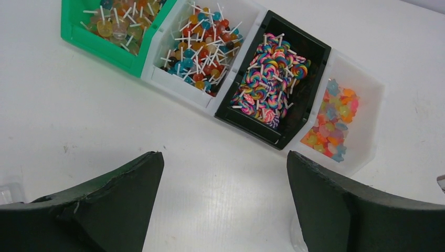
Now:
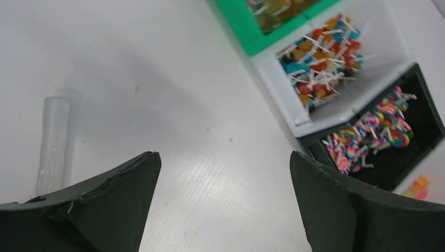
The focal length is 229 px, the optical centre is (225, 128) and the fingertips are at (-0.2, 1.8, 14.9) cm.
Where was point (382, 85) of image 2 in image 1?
[251, 40]
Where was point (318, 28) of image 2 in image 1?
[185, 27]
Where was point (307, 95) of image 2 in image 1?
[202, 80]
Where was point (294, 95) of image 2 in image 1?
[190, 86]
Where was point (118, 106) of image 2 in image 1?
[57, 170]
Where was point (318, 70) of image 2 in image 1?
[203, 57]
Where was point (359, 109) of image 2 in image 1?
[239, 67]
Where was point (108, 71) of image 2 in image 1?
[35, 148]
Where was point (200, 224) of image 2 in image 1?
[176, 228]
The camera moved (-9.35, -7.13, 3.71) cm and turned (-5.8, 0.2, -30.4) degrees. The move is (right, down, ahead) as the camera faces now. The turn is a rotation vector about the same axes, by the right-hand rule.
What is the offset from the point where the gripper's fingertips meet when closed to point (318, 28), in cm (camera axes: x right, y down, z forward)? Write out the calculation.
In image 1: (185, 27)
Lens distortion: small
Corrected for the turn = (185, 27) rotated by (5.8, -0.2, 30.4) degrees = (248, -8)
Disparity in x = 248 - 318 = -70 px
Pixels from centre = 248 - 225 = 23 px
Depth = (focal length * move right - pixels from centre * move ahead) / disparity = (229 * (-9.35) - 23 * 3.71) / (-70) = (-2141.15 - 85.33) / (-70) = -2226.48 / (-70) = 31.8 cm
Right of the camera ~ 13.2 cm
Down from the camera ~ -14.1 cm
Offset = (right, down, depth) - fingertips = (13.2, -14.1, 31.8) - (-0.2, 1.8, 14.9) = (13.4, -15.9, 16.9) cm
If I closed now, would that point be between the fingertips? no
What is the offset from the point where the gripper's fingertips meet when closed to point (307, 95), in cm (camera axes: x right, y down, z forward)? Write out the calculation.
In image 1: (202, 80)
Lens distortion: small
Corrected for the turn = (202, 80) rotated by (5.8, -0.2, 30.4) degrees = (235, 51)
Disparity in x = 235 - 307 = -72 px
Pixels from centre = 235 - 225 = 10 px
Depth = (focal length * move right - pixels from centre * move ahead) / disparity = (229 * (-9.35) - 10 * 3.71) / (-72) = (-2141.15 - 37.1) / (-72) = -2178.25 / (-72) = 30.3 cm
Right of the camera = (x - centre x) * depth / focal length = (307 - 225) * 30.3 / 229 = 10.8 cm
Down from the camera = (y - centre y) * depth / focal length = (95 - 128) * 30.3 / 229 = -4.4 cm
Offset = (right, down, depth) - fingertips = (10.8, -4.4, 30.3) - (-0.2, 1.8, 14.9) = (11.0, -6.2, 15.4) cm
If I closed now, would that point be between the fingertips? no
